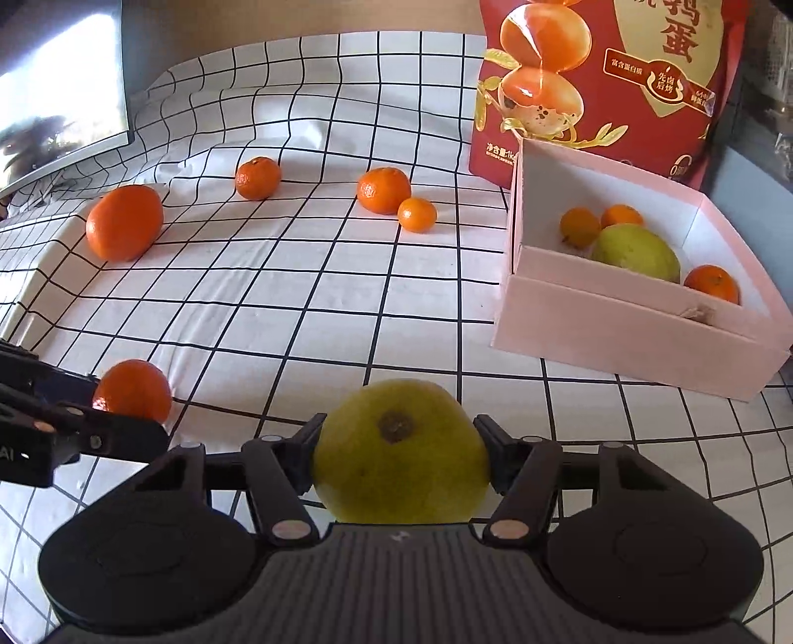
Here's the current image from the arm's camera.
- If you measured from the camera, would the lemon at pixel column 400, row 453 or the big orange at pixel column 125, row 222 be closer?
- The lemon.
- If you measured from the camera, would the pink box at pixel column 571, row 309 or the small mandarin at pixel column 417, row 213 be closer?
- The pink box.
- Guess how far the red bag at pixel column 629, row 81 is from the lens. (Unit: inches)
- 8.6in.
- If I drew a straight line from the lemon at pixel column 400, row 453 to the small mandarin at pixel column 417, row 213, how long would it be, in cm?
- 22.3cm.
